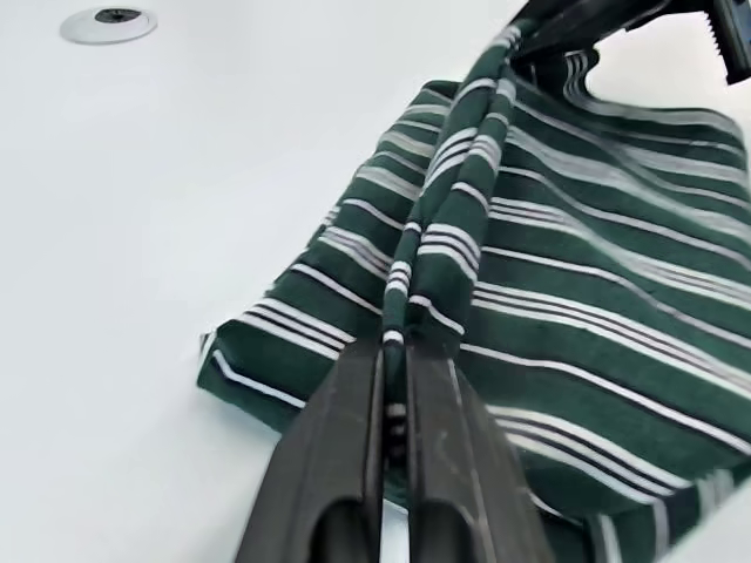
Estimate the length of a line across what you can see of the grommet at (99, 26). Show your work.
Real span ≈ 6.4 cm
Opposite edges: (60, 26), (155, 26)
Span in the image = 155 − 60 = 95 px
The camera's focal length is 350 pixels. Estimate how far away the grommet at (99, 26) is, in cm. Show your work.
Distance = focal length × real span / span in the image = 350 × 6.4 / 95 = 23.6 cm
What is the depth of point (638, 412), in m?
0.095
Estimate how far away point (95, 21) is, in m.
0.237
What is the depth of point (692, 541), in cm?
9.8
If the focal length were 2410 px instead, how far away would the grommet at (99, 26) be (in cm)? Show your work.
Distance = focal length × real span / span in the image = 2410 × 6.4 / 95 = 162.4 cm
